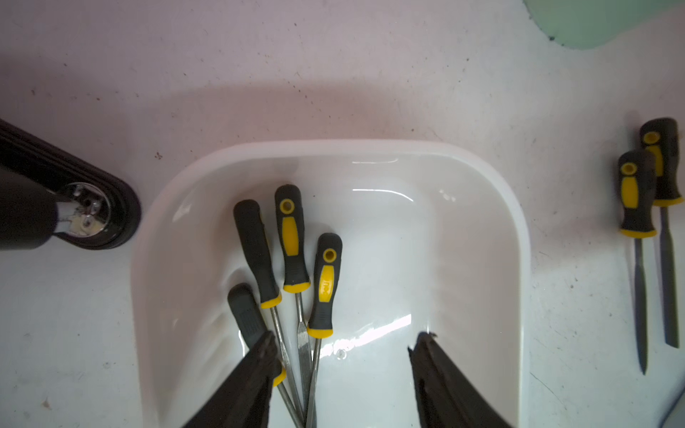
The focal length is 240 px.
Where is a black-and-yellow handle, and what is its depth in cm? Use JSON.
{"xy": [289, 198], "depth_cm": 14.2}
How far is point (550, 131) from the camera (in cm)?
17.7
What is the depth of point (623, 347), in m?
0.20
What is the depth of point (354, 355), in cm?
16.9
